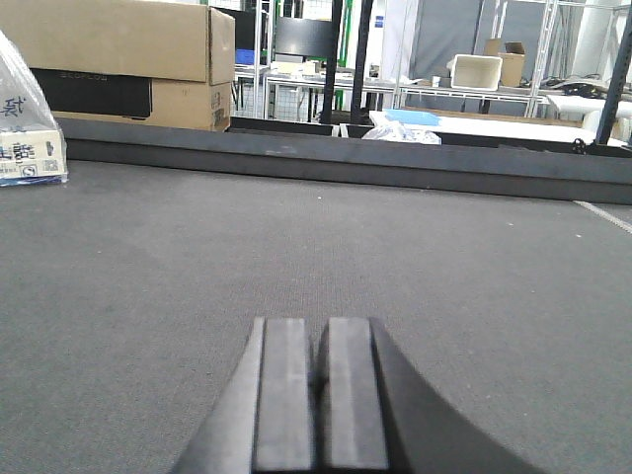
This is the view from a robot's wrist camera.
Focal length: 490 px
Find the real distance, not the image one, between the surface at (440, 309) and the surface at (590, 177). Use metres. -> 0.57
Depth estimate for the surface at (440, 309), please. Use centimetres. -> 49
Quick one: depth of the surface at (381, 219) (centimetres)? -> 73
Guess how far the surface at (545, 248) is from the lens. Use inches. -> 26
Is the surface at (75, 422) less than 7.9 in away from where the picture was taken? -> No.
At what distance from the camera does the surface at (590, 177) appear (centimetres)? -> 89
